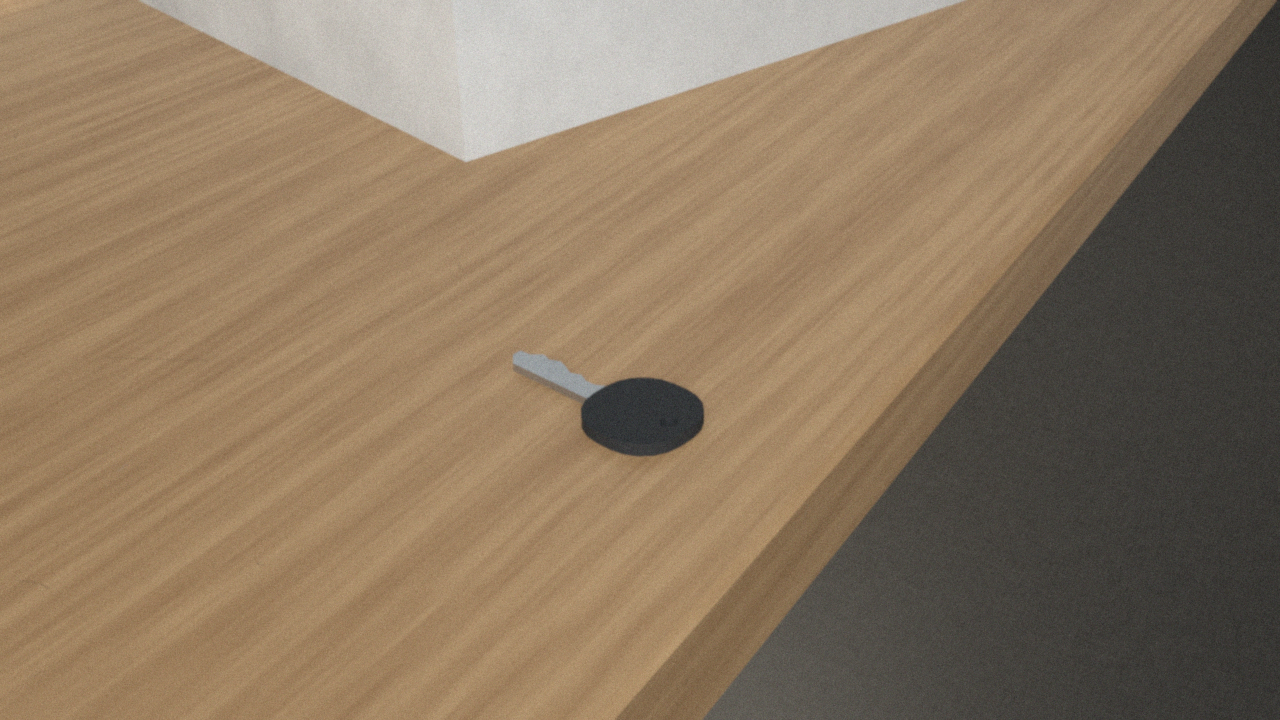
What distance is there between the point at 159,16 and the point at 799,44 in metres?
0.269

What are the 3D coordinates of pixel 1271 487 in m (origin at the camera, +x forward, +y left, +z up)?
(1.484, -0.674, -0.136)

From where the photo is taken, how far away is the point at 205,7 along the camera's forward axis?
0.553 meters

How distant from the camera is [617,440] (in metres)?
0.300

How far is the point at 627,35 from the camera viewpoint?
1.533ft

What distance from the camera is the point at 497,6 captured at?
42.8 centimetres

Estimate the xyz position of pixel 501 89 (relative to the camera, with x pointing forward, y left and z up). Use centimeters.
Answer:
(44.1, 4.4, 8.6)

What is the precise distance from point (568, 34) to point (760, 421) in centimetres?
19.0

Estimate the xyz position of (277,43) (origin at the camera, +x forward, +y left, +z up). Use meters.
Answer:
(0.515, 0.134, 0.117)

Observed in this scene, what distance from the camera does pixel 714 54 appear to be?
0.498 meters

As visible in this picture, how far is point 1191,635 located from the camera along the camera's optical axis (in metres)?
1.288

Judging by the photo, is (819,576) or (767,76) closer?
(767,76)

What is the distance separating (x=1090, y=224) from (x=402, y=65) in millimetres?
229

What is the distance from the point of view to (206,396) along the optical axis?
0.324 m

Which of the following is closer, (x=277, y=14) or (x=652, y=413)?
(x=652, y=413)

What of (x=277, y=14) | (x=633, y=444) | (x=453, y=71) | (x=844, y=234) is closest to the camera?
(x=633, y=444)

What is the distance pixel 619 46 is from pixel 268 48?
0.145 metres

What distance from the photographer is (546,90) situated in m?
0.453

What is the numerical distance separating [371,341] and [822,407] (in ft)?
0.370

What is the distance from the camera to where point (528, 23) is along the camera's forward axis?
1.436 ft

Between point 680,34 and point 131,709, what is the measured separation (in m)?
0.317

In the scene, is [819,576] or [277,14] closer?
[277,14]

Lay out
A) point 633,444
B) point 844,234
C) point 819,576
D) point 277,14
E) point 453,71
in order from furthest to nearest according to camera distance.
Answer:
point 819,576 → point 277,14 → point 453,71 → point 844,234 → point 633,444
